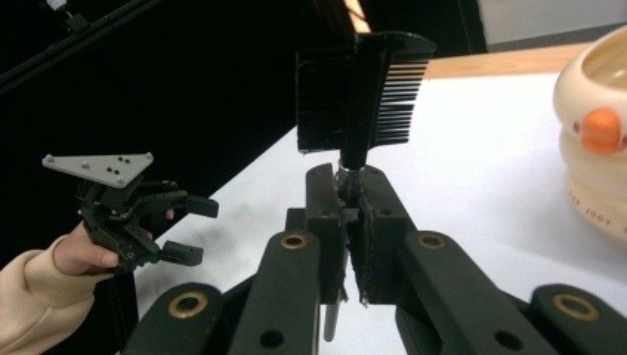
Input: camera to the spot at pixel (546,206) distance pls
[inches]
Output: 9.0
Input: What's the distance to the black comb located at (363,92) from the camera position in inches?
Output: 3.0
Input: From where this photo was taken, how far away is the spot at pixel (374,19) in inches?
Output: 56.5
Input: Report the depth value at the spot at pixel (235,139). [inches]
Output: 49.0
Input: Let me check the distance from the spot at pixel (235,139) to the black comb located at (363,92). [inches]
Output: 47.8
